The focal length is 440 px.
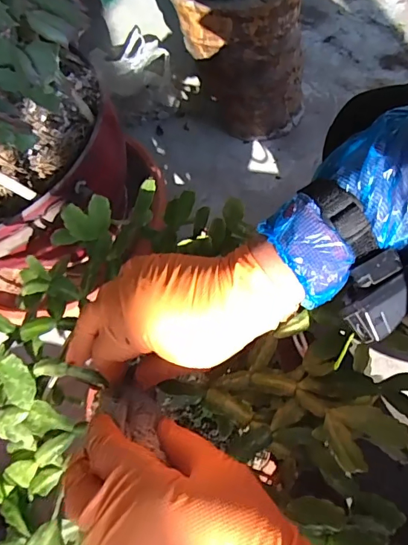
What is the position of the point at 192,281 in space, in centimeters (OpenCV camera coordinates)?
(-0.6, 0.4, 30.4)

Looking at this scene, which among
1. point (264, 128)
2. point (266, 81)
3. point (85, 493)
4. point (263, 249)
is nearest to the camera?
point (85, 493)

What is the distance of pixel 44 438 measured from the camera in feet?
1.185

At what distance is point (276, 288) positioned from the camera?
288mm

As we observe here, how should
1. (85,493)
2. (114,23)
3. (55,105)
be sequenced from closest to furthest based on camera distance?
(85,493) < (55,105) < (114,23)

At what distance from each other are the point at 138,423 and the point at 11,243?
0.312 m

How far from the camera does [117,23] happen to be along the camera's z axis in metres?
1.038

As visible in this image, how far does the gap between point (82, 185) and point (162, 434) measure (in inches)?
13.64

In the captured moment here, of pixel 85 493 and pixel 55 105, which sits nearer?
pixel 85 493

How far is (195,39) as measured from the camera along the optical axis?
66.2cm

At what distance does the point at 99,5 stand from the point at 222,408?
1030mm

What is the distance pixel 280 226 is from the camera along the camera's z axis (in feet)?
0.969

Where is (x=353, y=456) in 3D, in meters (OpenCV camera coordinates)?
(0.097, 0.114, 0.280)

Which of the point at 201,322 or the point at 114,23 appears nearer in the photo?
the point at 201,322

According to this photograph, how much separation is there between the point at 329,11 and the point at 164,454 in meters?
1.044

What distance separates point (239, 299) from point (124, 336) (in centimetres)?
8.0

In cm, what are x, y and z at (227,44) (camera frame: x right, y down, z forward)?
(3.8, -35.7, 64.6)

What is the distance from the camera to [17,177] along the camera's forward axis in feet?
1.916

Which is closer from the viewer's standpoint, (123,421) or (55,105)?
(123,421)

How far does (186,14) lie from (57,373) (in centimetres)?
53.6

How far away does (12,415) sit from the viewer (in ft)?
1.211

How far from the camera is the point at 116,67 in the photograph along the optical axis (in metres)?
0.861

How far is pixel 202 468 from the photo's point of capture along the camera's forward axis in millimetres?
264
